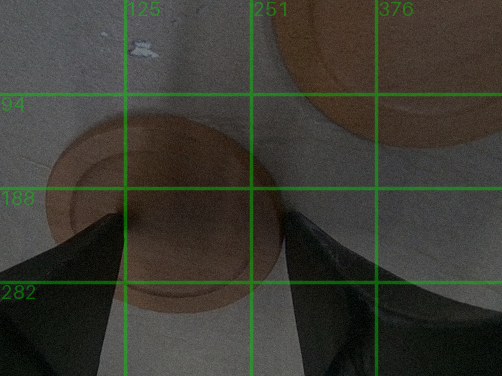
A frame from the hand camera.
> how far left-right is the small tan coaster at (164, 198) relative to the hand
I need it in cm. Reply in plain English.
Laterally, the small tan coaster at (164, 198) lies away from the gripper tips by 1.4 centimetres left.
